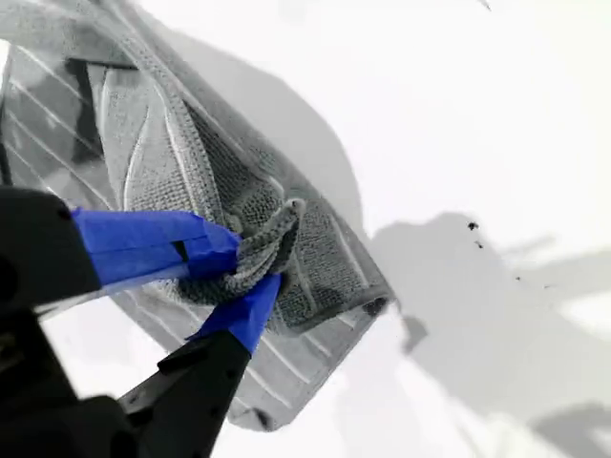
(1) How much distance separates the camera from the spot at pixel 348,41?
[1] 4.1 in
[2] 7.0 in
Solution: [2] 7.0 in
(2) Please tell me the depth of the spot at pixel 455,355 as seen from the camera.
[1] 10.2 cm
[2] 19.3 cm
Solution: [2] 19.3 cm
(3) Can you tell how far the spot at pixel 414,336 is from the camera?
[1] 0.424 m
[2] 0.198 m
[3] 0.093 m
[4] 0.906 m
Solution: [2] 0.198 m
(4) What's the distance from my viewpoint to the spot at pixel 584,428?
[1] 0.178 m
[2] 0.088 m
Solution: [1] 0.178 m
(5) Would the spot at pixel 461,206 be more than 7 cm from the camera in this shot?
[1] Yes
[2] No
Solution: [1] Yes
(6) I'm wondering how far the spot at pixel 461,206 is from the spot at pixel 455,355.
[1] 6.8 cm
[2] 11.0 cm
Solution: [1] 6.8 cm
